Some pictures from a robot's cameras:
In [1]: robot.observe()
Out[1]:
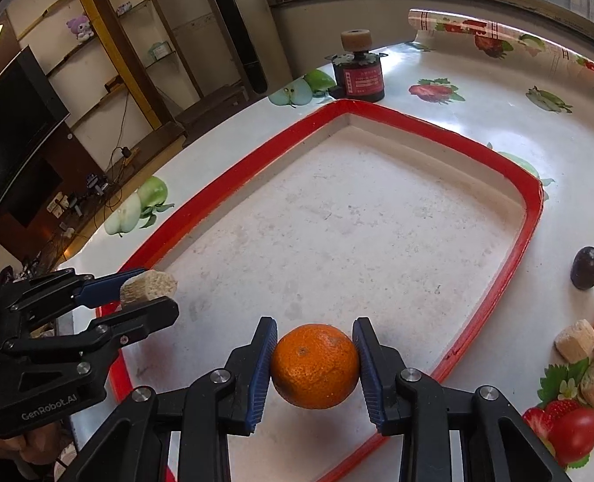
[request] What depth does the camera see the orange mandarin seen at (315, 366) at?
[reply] 9.1 centimetres
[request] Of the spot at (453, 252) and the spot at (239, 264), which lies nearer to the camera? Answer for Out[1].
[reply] the spot at (453, 252)
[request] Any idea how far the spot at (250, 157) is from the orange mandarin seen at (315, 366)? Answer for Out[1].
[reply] 18.3 centimetres
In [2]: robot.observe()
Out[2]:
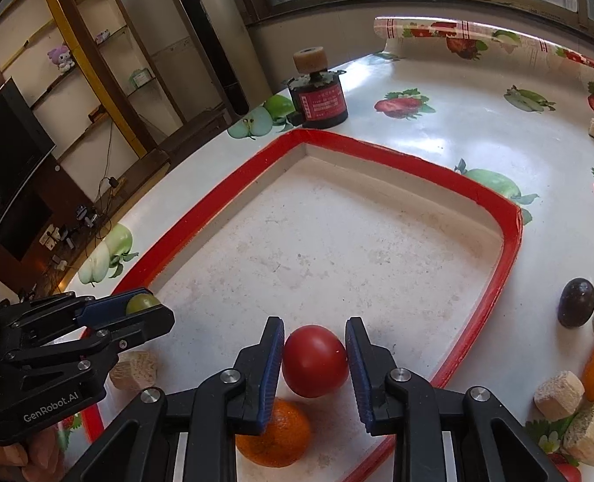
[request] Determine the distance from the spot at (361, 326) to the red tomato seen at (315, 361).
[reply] 2.4 centimetres
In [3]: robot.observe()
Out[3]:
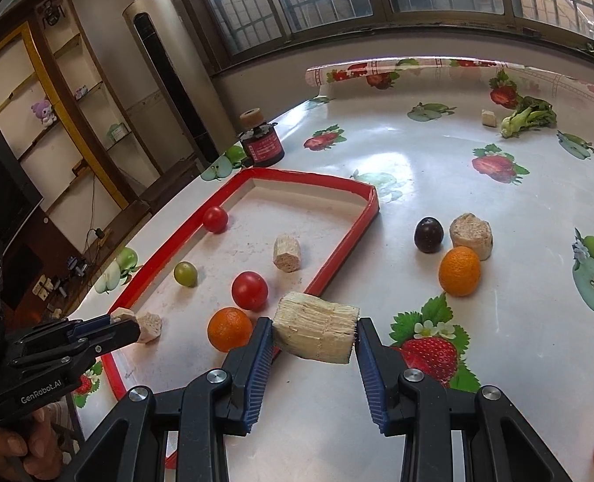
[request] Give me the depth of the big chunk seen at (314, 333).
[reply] 10.9 centimetres
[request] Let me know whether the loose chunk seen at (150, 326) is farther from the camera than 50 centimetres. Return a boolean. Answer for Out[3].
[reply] false
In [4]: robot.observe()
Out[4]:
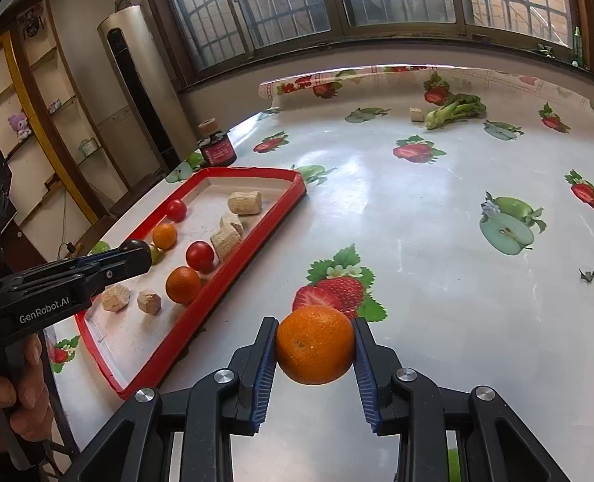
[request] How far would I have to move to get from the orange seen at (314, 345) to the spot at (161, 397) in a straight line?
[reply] 5.9 centimetres
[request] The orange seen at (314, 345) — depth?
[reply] 9.6 centimetres
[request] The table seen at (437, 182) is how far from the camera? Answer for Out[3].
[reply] 26.4 centimetres
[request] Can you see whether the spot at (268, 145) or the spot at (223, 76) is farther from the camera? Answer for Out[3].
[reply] the spot at (223, 76)
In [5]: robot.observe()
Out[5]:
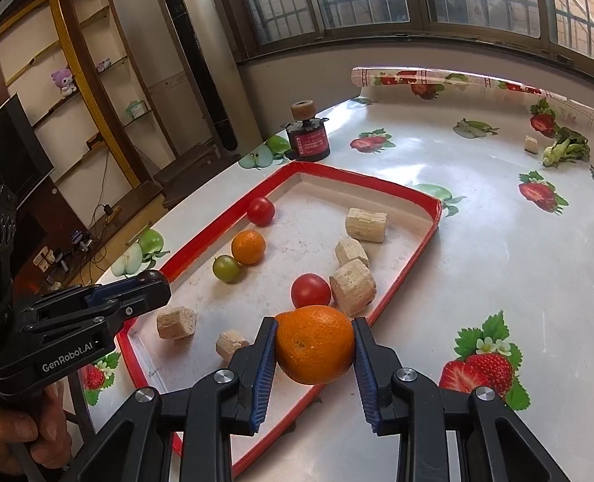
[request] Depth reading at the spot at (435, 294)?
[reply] 19.6 centimetres
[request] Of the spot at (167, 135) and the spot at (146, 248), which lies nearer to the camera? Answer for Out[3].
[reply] the spot at (146, 248)
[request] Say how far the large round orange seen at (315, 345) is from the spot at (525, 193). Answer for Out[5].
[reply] 32.2 centimetres
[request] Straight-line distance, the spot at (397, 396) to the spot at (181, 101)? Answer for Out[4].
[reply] 242.6 centimetres
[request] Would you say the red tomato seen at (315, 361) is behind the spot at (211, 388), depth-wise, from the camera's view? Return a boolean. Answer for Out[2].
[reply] true
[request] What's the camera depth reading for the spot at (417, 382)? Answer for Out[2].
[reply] 6.7 centimetres
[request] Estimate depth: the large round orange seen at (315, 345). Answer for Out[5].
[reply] 9.6 centimetres
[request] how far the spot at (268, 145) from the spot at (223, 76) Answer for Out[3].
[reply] 184.6 centimetres
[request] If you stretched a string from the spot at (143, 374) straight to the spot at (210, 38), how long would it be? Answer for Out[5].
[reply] 197.2 centimetres
